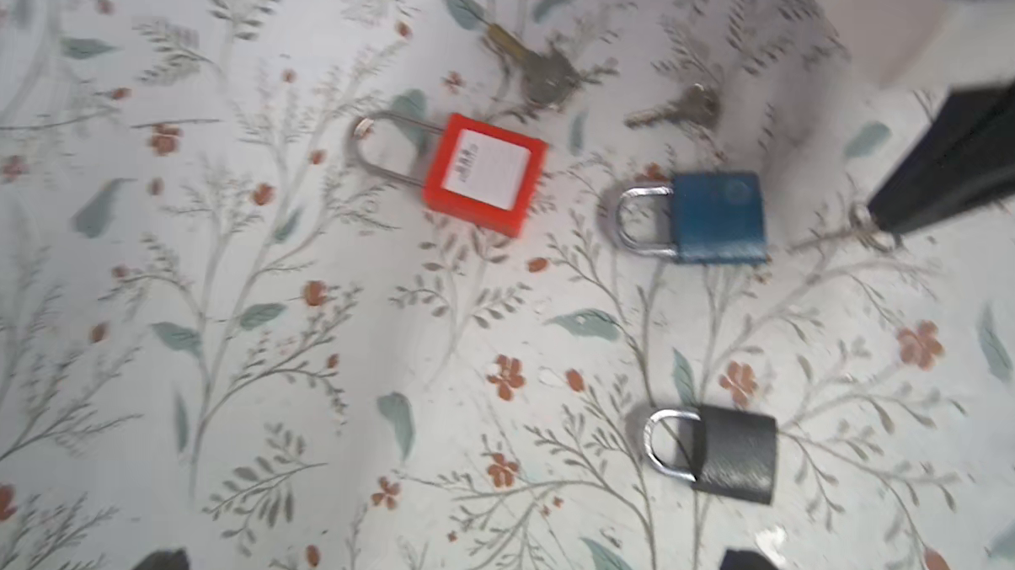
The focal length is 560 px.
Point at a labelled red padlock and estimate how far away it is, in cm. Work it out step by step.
Location: (488, 162)
Edges: (427, 206), (458, 115)
Span in pixels = sqrt((458 - 427)^2 + (206 - 115)^2) = 96 px
True span ≈ 4.0 cm
Distance from the camera = focal length * true span / span in pixels = 560 * 4.0 / 96 = 23.3 cm
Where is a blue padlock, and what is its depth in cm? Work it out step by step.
Location: (718, 217)
Edges: (689, 173), (689, 263)
Span in pixels = 263 - 173 = 90 px
True span ≈ 3.6 cm
Distance from the camera = focal length * true span / span in pixels = 560 * 3.6 / 90 = 22.4 cm
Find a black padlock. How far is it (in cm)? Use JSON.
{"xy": [734, 445], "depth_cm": 21.8}
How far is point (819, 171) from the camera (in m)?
0.249
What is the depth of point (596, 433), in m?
0.236
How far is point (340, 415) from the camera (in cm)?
24.7
